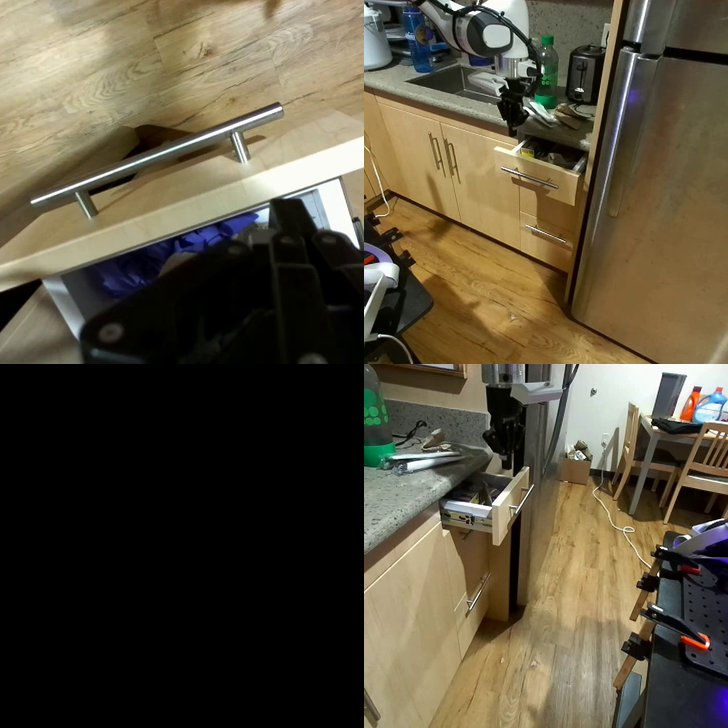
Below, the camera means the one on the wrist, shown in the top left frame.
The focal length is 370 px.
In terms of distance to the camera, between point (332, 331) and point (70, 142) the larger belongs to point (70, 142).
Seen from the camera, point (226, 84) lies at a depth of 99.4 centimeters.
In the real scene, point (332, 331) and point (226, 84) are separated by 97.0 centimeters, point to point.
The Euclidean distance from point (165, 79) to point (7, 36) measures 42.7 centimeters.
